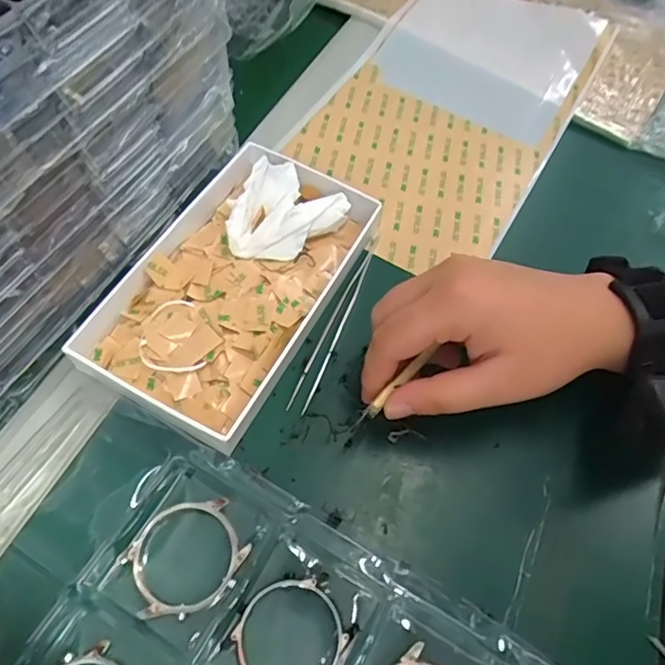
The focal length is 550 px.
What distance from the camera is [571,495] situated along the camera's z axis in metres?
0.29

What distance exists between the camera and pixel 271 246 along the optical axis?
0.33 m

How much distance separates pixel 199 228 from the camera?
13.59 inches

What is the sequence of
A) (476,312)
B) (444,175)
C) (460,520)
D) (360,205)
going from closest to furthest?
(476,312)
(460,520)
(360,205)
(444,175)

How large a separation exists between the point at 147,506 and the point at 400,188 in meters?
0.26

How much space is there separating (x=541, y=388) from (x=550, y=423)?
0.04 metres

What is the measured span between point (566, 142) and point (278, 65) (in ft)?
0.80

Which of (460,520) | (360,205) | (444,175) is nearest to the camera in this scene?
(460,520)

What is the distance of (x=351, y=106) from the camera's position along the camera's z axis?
1.369 ft

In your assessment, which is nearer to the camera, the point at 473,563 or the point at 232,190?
the point at 473,563

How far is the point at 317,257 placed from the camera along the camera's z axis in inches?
13.32

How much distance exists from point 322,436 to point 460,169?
8.71 inches

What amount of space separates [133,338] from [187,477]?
82 mm

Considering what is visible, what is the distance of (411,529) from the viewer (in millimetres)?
271

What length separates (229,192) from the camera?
36.4cm

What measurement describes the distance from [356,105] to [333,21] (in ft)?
0.40

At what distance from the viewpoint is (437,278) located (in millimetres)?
256

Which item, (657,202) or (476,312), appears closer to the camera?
(476,312)

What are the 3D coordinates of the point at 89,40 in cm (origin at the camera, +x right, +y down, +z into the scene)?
(-10.5, -12.6, 24.0)

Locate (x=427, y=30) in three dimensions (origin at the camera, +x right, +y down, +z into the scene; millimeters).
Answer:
(78, -250, 458)

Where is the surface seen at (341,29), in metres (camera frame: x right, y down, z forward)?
(0.008, -0.265, 0.485)

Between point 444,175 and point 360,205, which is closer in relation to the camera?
point 360,205

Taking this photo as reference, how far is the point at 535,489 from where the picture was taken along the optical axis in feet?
0.94
